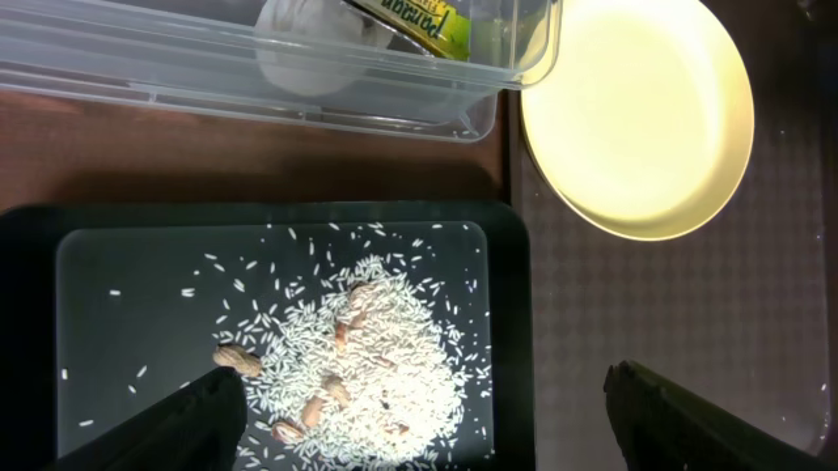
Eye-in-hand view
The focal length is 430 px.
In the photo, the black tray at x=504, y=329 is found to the right of the gripper.
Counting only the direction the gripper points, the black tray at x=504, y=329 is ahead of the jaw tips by 0.15 metres.
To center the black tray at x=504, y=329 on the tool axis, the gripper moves 0.05 metres to the right and 0.10 metres down.
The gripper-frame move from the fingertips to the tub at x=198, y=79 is 0.12 metres to the left, 0.05 metres up and 0.16 metres forward.
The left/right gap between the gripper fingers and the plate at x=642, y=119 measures 0.16 metres to the right.
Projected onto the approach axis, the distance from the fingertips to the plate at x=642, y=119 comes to 0.25 metres.
